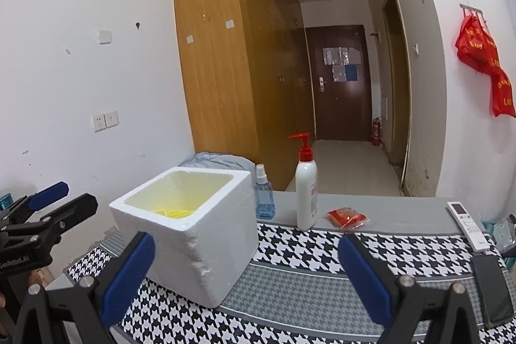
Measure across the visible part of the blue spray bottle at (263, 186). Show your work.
Real size ≈ 13.6 cm
Endpoints: (261, 163), (266, 220)
Size in the image = √((266 - 261)² + (220 - 163)²) = 57 px
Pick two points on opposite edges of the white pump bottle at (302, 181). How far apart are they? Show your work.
Real size ≈ 4.6 cm
Endpoints: (294, 182), (317, 180)
Size in the image = √((317 - 294)² + (182 - 180)²) = 23 px
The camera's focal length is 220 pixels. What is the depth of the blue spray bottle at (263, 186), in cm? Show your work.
Distance from the camera = focal length · real size / size in the image = 220 · 13.6 / 57 = 52.5 cm
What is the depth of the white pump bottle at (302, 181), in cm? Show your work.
Distance from the camera = focal length · real size / size in the image = 220 · 4.6 / 23 = 44.0 cm
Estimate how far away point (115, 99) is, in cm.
112.4
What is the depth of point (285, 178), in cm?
226.2
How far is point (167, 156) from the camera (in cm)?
156.7
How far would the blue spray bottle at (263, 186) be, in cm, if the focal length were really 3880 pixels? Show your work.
Distance from the camera = focal length · real size / size in the image = 3880 · 13.6 / 57 = 925.8 cm
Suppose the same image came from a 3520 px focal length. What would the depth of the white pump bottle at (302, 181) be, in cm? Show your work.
Distance from the camera = focal length · real size / size in the image = 3520 · 4.6 / 23 = 704.0 cm
